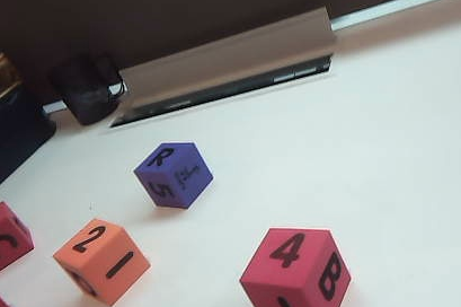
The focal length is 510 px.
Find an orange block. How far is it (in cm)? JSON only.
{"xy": [103, 259], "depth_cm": 44.4}
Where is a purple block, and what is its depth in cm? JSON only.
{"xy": [173, 174], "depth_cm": 52.0}
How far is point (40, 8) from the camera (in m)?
0.841
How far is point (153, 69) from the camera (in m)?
0.845
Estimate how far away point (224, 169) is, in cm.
57.2
